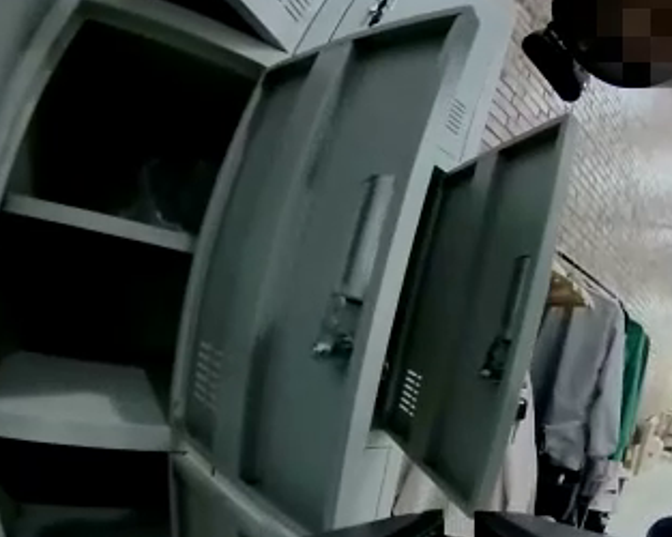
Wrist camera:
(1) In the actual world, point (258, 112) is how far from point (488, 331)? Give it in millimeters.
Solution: Around 342 mm.
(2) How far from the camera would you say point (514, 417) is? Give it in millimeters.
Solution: Its depth is about 230 mm.
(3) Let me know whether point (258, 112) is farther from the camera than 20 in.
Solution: no
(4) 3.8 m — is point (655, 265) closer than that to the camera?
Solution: yes
